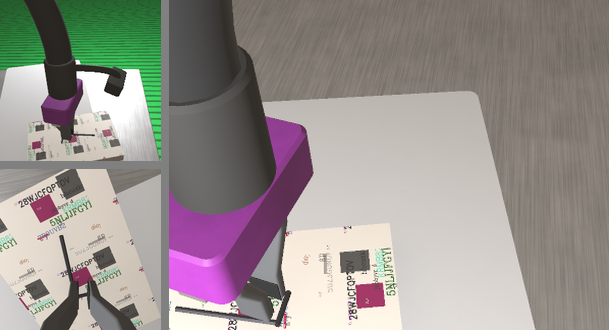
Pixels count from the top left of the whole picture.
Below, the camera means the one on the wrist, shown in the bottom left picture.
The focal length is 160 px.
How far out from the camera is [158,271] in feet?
0.72

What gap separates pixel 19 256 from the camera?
0.570 ft

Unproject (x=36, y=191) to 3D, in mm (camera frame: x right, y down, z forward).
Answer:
(-42, -56, 154)

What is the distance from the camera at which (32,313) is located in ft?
0.66

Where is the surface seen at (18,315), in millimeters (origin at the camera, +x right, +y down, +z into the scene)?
(-88, 94, 226)

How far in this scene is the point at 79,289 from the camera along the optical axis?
19.4 centimetres

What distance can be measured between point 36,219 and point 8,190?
4.8 cm

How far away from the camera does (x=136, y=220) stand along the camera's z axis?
194 mm

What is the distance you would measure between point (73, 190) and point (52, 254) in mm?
70

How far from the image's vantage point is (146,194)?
0.608 ft

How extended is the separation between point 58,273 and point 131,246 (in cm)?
8.9

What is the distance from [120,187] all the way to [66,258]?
10.2 centimetres

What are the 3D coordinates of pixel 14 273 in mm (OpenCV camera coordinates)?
(-75, 27, 180)

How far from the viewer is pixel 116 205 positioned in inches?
6.47

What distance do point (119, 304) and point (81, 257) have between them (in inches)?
3.28

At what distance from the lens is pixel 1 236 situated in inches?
6.50

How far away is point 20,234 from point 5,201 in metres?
0.04

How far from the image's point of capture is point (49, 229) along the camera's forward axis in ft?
0.55
